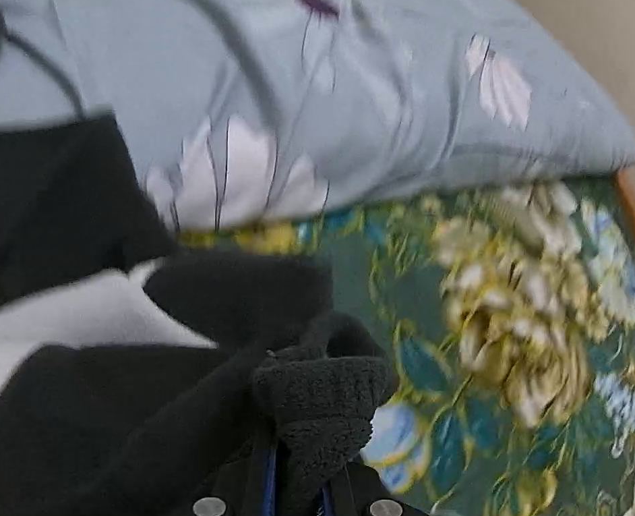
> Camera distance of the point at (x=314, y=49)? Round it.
I'd say 26 cm.
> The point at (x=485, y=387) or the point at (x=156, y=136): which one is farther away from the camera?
The point at (x=485, y=387) is the farther one.
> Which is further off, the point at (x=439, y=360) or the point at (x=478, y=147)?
The more distant is the point at (x=478, y=147).
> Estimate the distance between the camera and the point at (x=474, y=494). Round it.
Its depth is about 25 cm.
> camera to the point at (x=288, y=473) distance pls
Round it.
8 cm or so.
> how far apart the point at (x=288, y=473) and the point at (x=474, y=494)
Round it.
Approximately 24 cm.
